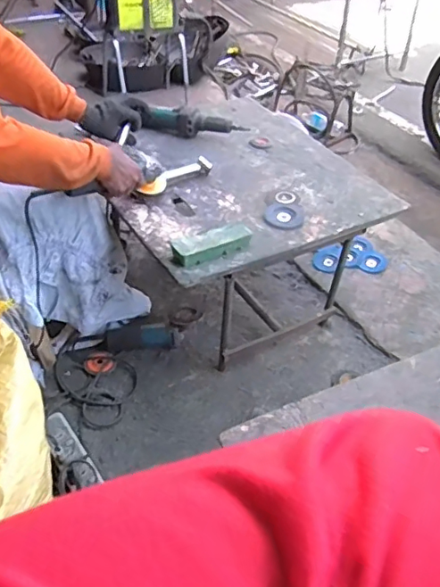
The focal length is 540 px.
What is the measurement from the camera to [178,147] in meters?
1.548

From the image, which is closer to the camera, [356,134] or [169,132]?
[169,132]

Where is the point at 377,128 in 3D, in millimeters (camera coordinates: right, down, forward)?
(800, -842, 2734)

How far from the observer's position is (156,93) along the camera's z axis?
2744 millimetres

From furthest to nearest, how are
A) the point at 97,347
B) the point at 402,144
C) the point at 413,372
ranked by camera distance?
1. the point at 402,144
2. the point at 97,347
3. the point at 413,372

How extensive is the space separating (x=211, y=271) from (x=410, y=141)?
193.3 cm

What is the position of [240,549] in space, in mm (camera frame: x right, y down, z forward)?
(5, 56, 116)

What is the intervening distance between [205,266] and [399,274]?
83.6 centimetres

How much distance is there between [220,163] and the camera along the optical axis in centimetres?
148.0

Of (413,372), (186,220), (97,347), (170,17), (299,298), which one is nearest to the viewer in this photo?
(413,372)

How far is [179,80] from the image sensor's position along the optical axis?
269.0 centimetres

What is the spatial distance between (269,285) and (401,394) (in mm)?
899

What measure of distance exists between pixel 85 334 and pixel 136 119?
582mm

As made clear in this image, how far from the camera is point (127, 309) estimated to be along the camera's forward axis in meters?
1.478

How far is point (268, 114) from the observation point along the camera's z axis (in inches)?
68.78

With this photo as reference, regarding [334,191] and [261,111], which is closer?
[334,191]

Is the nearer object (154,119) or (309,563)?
(309,563)

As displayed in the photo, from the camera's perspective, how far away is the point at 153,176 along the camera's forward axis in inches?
50.17

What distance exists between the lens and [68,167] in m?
1.040

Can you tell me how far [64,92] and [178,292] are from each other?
639 millimetres

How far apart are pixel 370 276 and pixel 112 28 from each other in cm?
162.0

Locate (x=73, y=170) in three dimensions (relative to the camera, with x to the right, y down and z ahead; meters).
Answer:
(-0.284, -0.238, 1.054)

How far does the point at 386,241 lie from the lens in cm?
182.7
